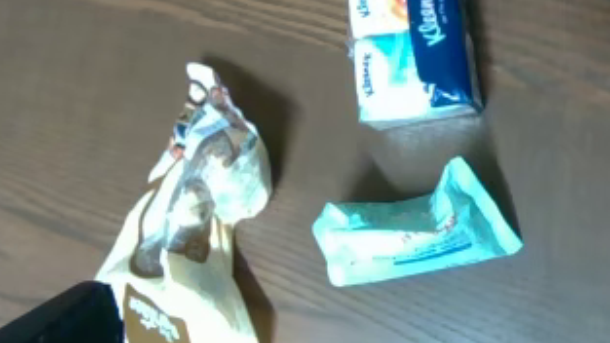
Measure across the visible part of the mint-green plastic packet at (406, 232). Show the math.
Physical size ≈ 11.4 cm
Opposite edges: (326, 261), (493, 203)
Size in the image = √((493 − 326)² + (261 − 203)²) = 177 px
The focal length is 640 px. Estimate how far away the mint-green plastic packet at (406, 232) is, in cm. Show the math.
Depth = focal length × physical size ÷ size in the image = 640 × 11.4 ÷ 177 = 41.2 cm
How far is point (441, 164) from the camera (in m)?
0.435
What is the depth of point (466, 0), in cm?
45.1
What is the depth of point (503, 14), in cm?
44.2
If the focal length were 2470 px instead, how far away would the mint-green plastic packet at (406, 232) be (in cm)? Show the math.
Depth = focal length × physical size ÷ size in the image = 2470 × 11.4 ÷ 177 = 159.1 cm
